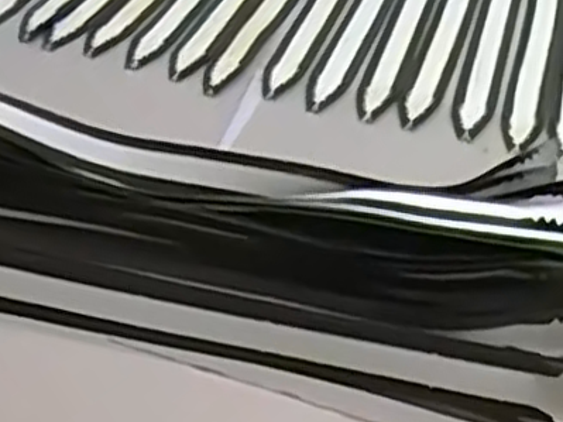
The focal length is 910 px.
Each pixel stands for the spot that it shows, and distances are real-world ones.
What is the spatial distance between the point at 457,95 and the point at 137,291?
1.174ft

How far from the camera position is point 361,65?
0.797 metres

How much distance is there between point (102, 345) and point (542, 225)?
28.2 cm

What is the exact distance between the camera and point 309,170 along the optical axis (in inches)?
25.10

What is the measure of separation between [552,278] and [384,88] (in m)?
0.285

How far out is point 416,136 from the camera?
73.2 cm

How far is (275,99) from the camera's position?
29.87 inches

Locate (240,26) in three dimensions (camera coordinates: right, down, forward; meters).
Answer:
(-0.037, -0.164, 0.842)

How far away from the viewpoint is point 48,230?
56.0 centimetres

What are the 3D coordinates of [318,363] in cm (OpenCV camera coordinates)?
(2.1, 9.0, 52.6)

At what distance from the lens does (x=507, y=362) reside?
50.7 centimetres

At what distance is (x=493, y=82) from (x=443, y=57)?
5.7 centimetres

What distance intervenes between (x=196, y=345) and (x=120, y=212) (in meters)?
0.098

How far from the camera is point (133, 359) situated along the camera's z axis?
529mm

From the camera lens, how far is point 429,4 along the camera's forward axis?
896mm

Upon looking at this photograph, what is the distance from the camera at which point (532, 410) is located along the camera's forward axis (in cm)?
50.0

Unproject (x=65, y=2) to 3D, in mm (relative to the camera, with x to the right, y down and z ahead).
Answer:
(-196, -187, 845)

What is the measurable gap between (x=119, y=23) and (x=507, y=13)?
0.366 metres
